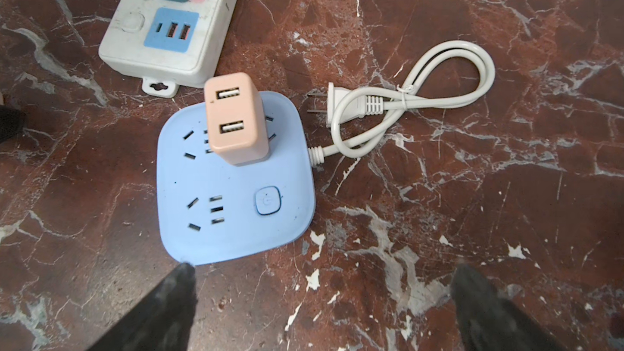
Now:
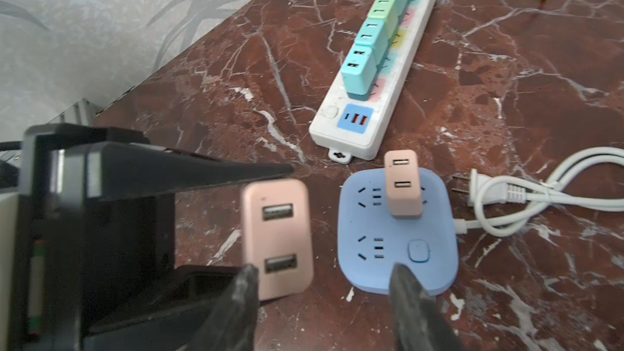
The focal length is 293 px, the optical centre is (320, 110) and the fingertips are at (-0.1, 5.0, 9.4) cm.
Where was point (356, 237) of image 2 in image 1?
[184, 202]
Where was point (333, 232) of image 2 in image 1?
[155, 198]
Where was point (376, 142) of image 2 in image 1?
[207, 61]
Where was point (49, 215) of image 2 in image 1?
out of view
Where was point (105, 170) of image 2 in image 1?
out of view
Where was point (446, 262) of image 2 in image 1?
[301, 204]
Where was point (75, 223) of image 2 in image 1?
out of view
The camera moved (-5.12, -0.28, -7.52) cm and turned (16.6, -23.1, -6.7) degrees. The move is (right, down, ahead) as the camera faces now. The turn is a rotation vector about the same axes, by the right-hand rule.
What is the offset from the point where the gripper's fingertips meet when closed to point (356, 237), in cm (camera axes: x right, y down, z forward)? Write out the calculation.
Same point in image 1: (184, 202)
Lens distortion: small
With the camera's turn undone = (184, 202) rotated by (-16.6, 23.1, 6.7) degrees = (288, 280)
Disparity in x = 288 - 356 = -68 px
Pixels from centre = 288 - 320 = -32 px
Depth = (focal length * move right - pixels from centre * move ahead) / disparity = (293 * (-5.12) - (-32) * (-7.52)) / (-68) = (-1500.16 - 240.64) / (-68) = -1740.8 / (-68) = 25.6 cm
Right of the camera: about 3.1 cm
Down from the camera: about 10.4 cm
From the fingertips = (right, down, depth) - fingertips = (3.1, 10.4, 25.6) - (-0.1, 5.0, 9.4) = (3.2, 5.4, 16.2) cm
Would closing now pinch that exact spot? no
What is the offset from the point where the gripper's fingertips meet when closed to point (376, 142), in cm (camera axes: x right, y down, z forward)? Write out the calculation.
Same point in image 1: (207, 61)
Lens distortion: small
With the camera's turn undone = (207, 61) rotated by (-16.6, 23.1, 6.7) degrees = (332, 143)
Disparity in x = 332 - 376 = -44 px
Pixels from centre = 332 - 320 = 12 px
Depth = (focal length * move right - pixels from centre * move ahead) / disparity = (293 * (-5.12) - 12 * (-7.52)) / (-44) = (-1500.16 - (-90.24)) / (-44) = -1409.92 / (-44) = 32.0 cm
Right of the camera: about 6.1 cm
Down from the camera: about 3.3 cm
From the fingertips = (right, down, depth) - fingertips = (6.1, 3.3, 32.0) - (-0.1, 5.0, 9.4) = (6.2, -1.7, 22.6) cm
Would closing now pinch that exact spot? no
